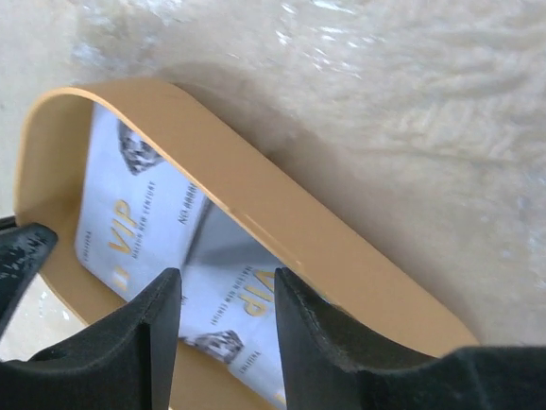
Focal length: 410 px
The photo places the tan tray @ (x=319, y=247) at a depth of 12.2 cm.
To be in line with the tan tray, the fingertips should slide 2.8 cm right.
